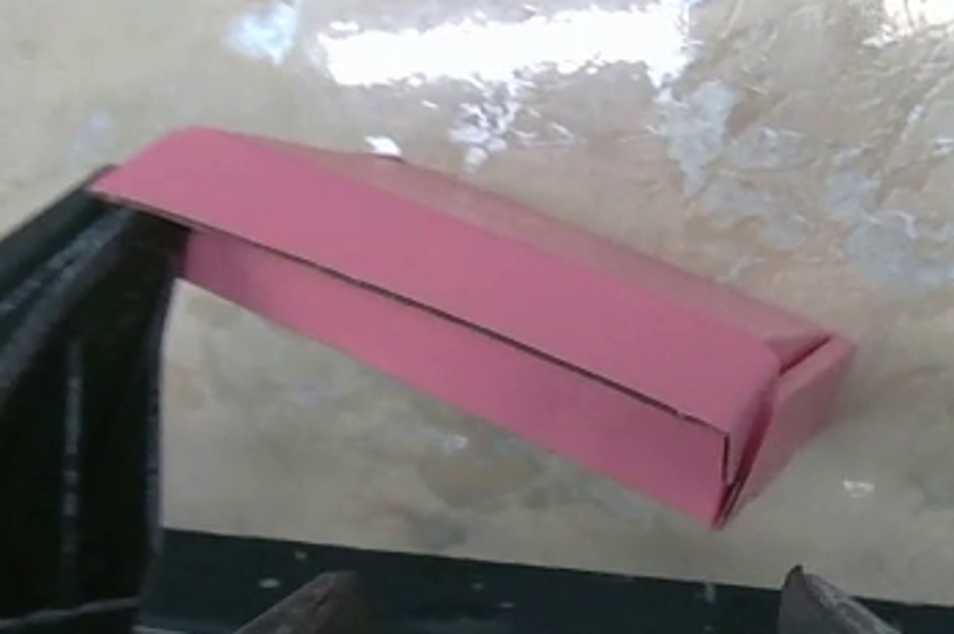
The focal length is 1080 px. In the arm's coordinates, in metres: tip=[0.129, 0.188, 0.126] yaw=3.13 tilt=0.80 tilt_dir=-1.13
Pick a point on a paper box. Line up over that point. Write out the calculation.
Paper box: pixel (597, 351)
Spot straight below the gripper: (777, 469)
Error right in the picture ≈ -0.005 m
Error up in the picture ≈ 0.033 m
Picture right, in the arm's axes = (cos(yaw), sin(yaw)) = (cos(3.13), sin(3.13)) = (-1.000, 0.012)
Picture up, in the arm's axes = (-sin(yaw), cos(yaw)) = (-0.012, -1.000)
Move = error right × picture right + error up × picture up = -0.005 × (-1.000, 0.012) + 0.033 × (-0.012, -1.000) = (0.005, -0.033) m
Goal = tip + move = (0.129, 0.188) + (0.005, -0.033) = (0.134, 0.155) m
Length of the move = √(0.005² + (-0.033)²) = 0.033 m
Already lined up (within 0.02 m)? 0.033 ≥ 0.02, so no
